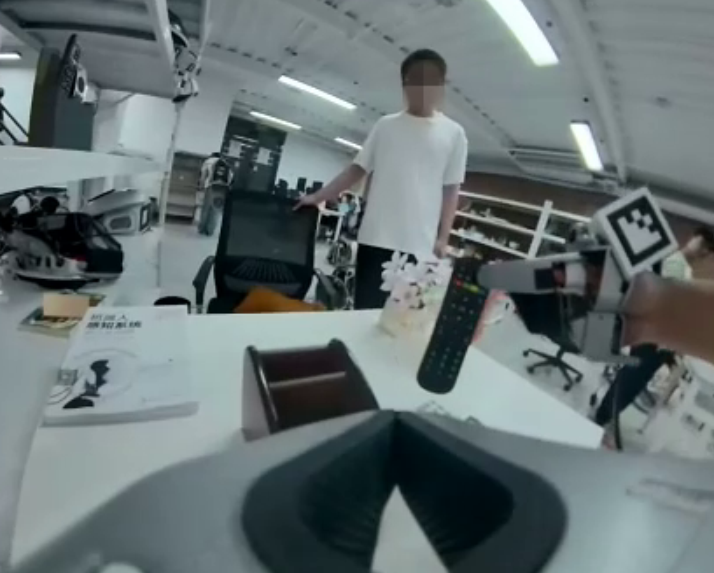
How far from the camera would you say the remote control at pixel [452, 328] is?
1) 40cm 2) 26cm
2) 26cm
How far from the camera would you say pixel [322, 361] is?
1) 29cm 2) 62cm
1) 29cm
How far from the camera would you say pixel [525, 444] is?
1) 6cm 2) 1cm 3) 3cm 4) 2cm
1) 6cm
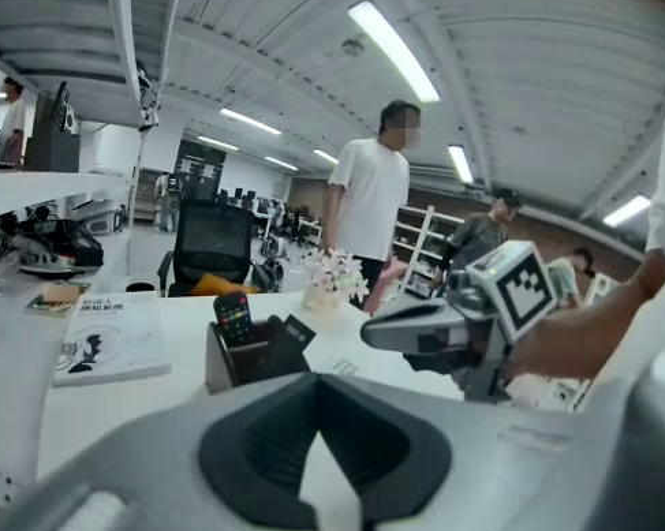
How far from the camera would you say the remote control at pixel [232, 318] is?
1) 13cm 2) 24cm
2) 24cm
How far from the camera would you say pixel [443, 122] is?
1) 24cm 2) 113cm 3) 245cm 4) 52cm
3) 245cm
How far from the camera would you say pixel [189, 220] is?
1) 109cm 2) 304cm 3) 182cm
1) 109cm
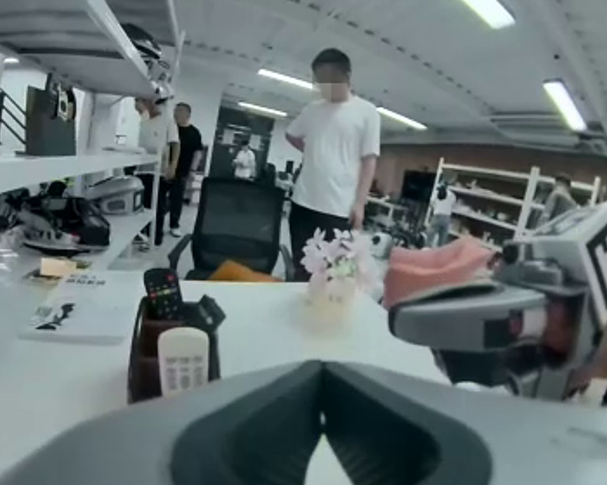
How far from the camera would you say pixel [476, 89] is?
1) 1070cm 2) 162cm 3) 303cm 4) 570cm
3) 303cm
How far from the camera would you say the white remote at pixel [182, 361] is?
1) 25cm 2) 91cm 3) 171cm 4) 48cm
1) 25cm
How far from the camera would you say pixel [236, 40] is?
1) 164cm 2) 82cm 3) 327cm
3) 327cm
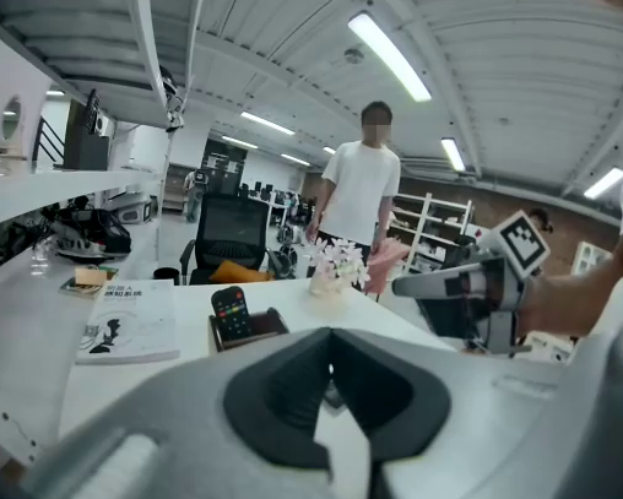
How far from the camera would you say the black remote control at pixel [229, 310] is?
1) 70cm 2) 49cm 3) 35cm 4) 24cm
4) 24cm
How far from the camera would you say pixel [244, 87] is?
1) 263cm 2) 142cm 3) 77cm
1) 263cm
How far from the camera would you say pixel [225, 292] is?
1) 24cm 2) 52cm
1) 24cm
